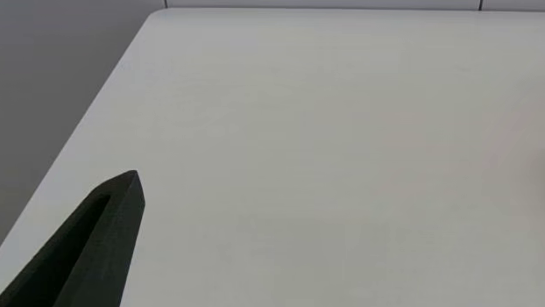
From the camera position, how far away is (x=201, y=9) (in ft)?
2.391

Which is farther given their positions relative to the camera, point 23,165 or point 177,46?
point 23,165

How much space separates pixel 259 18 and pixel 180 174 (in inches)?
11.93

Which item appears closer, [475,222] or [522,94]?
[475,222]

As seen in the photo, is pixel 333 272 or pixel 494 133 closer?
pixel 333 272

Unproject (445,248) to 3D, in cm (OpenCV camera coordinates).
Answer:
(12.5, 6.8, 39.3)

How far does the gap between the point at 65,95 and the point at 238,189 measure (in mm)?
498

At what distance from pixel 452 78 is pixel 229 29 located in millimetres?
264

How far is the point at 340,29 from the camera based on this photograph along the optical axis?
2.220ft

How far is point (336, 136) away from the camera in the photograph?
0.507m

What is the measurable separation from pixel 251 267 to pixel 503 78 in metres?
0.356

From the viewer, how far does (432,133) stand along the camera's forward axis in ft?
1.657

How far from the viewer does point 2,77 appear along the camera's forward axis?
0.850 metres

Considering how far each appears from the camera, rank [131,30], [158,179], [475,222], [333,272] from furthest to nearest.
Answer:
[131,30] > [158,179] > [475,222] > [333,272]

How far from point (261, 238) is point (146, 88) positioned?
0.799 ft

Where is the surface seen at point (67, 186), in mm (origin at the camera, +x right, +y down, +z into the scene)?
(-162, 27, 465)

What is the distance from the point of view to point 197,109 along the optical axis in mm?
548

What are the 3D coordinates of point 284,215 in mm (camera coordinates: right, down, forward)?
(10, 47, 428)

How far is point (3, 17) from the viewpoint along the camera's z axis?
78.9 centimetres

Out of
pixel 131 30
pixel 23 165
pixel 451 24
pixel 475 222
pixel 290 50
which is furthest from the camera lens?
pixel 23 165

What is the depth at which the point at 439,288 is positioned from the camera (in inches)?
14.35

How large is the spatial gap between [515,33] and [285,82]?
29.3 cm

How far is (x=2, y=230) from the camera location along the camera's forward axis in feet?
3.481
